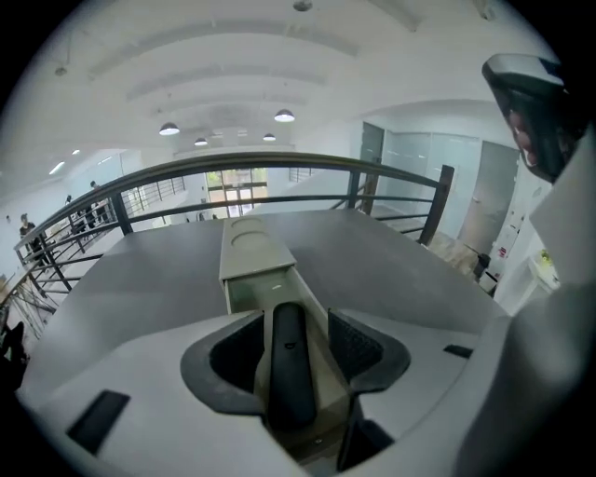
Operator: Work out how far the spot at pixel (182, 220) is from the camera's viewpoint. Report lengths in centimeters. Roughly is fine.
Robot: Maybe 675 cm.
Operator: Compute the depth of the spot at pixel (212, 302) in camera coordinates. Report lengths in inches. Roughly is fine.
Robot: 9 in from the camera.
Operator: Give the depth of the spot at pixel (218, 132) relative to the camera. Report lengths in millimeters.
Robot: The spot at pixel (218, 132) sits about 4744 mm away.
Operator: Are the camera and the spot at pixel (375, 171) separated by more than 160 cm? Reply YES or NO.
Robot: NO
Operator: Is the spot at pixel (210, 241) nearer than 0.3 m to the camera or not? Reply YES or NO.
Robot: NO
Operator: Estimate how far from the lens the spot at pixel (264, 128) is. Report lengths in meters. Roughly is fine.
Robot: The depth is 5.31 m.
